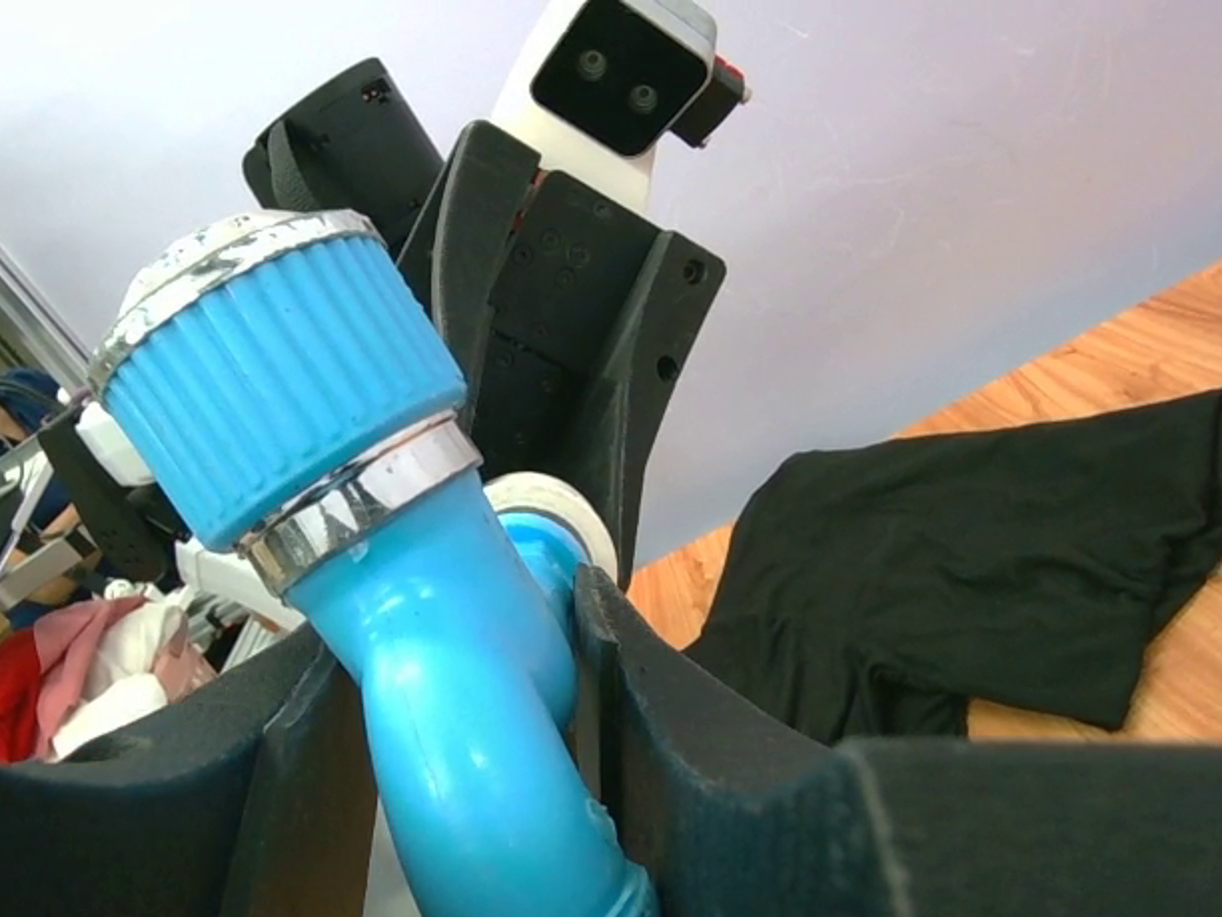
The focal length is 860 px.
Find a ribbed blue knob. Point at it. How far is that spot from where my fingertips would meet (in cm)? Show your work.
Where the fingertips would meet: at (482, 588), depth ≈ 14.9 cm
Ribbed blue knob: at (274, 358), depth ≈ 9.1 cm
Ahead = object depth - fingertip depth = 9.1 - 14.9 = -5.8 cm
Right of the fingertips ≈ -2.0 cm
Down from the fingertips ≈ -3.2 cm
Straight-line distance = sqrt(ahead^2 + right^2 + down^2) = sqrt((-5.8)^2 + (-2.0)^2 + (-3.2)^2) = 6.9 cm
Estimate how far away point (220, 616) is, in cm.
137.5
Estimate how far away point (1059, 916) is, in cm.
2.9
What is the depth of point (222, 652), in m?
1.278
